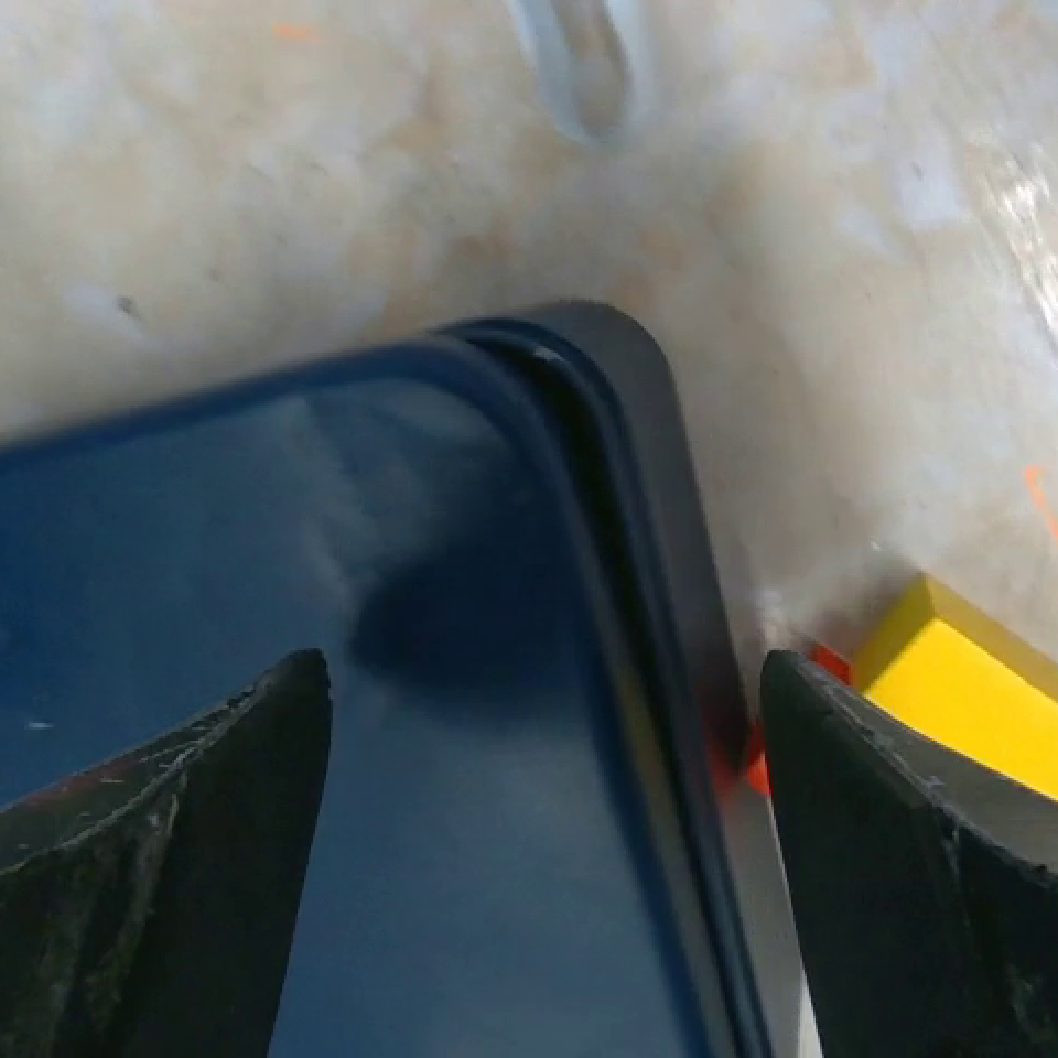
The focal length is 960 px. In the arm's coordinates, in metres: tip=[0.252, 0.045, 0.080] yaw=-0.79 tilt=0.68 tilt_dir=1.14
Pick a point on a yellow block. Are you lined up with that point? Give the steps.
Yellow block: pixel (951, 673)
Spot straight below the gripper: (546, 666)
Offset right in the picture ≈ 0.065 m
Offset up in the picture ≈ -0.011 m
Picture right, in the arm's axes = (cos(yaw), sin(yaw)) = (cos(-0.79), sin(-0.79)) = (0.704, -0.710)
Picture up, in the arm's axes = (-sin(yaw), cos(yaw)) = (0.710, 0.704)
Move = offset right · picture right + offset up · picture up = 0.065 · (0.704, -0.710) + (-0.011) · (0.710, 0.704) = (0.038, -0.054) m
New position = tip + move = (0.252, 0.045) + (0.038, -0.054) = (0.290, -0.009) m
Length of the move = √(0.038² + (-0.054)²) = 0.066 m
Lined up (within 0.02 m)? 0.066 ≥ 0.02, so no
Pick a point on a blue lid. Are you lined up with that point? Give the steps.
Blue lid: pixel (42, 594)
Spot straight below the gripper: (546, 666)
Offset right in the picture ≈ -0.097 m
Offset up in the picture ≈ 0.003 m
Picture right, in the arm's axes = (cos(yaw), sin(yaw)) = (cos(-0.79), sin(-0.79)) = (0.704, -0.710)
Picture up, in the arm's axes = (-sin(yaw), cos(yaw)) = (0.710, 0.704)
Move = offset right · picture right + offset up · picture up = -0.097 · (0.704, -0.710) + 0.003 · (0.710, 0.704) = (-0.066, 0.071) m
New position = tip + move = (0.252, 0.045) + (-0.066, 0.071) = (0.186, 0.116) m
Length of the move = √((-0.066)² + 0.071²) = 0.097 m
Lined up (within 0.02 m)? 0.097 ≥ 0.02, so no
